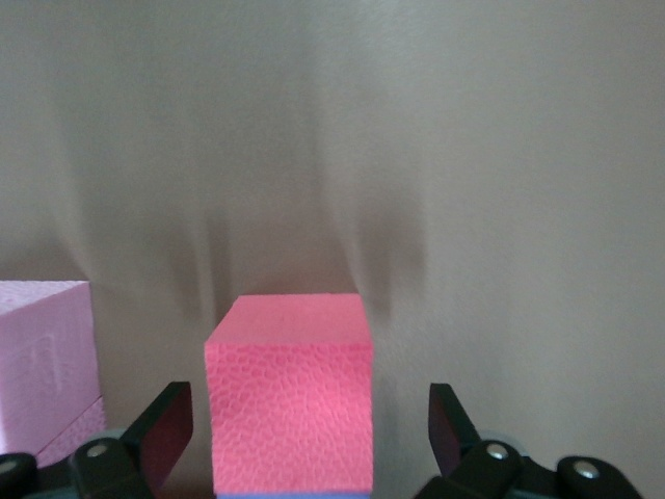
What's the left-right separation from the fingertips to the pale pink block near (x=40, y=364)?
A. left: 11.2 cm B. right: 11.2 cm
A
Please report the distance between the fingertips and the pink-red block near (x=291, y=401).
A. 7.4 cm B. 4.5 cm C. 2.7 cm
C
